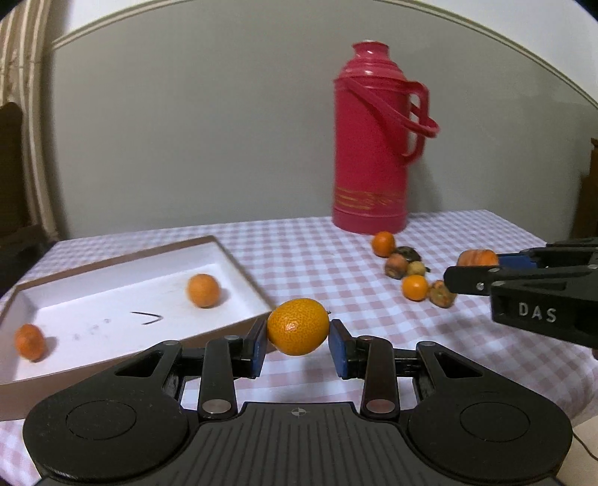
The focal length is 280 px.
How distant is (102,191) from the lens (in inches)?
21.30

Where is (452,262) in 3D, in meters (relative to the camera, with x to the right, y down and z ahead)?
(0.243, 0.007, 0.398)

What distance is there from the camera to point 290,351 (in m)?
0.142

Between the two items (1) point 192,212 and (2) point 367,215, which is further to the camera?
(1) point 192,212

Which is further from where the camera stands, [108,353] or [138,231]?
[138,231]

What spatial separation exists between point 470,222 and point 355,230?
307mm

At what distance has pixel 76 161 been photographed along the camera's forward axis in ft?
1.623

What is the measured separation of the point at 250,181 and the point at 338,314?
396 mm

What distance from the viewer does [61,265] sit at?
401mm

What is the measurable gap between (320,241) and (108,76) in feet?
2.024

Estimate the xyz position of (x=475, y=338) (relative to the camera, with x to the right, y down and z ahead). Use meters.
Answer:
(0.185, 0.084, 0.244)

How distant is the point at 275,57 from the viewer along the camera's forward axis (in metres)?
0.476

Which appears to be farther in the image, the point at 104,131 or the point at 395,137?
the point at 104,131

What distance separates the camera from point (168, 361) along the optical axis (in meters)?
0.081

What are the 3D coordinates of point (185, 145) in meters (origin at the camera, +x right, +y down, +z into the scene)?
(-0.245, -0.243, 0.532)

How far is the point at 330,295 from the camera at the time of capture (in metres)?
0.333

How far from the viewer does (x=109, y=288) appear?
0.327 m

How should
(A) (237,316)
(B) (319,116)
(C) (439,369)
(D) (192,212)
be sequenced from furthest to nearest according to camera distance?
(D) (192,212) > (B) (319,116) > (A) (237,316) > (C) (439,369)

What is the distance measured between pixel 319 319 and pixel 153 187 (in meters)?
0.570

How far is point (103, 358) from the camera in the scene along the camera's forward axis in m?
0.219

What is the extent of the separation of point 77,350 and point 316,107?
593 millimetres

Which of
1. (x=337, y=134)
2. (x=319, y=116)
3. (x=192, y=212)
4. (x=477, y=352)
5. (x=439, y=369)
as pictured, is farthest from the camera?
(x=192, y=212)

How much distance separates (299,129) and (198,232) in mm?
299
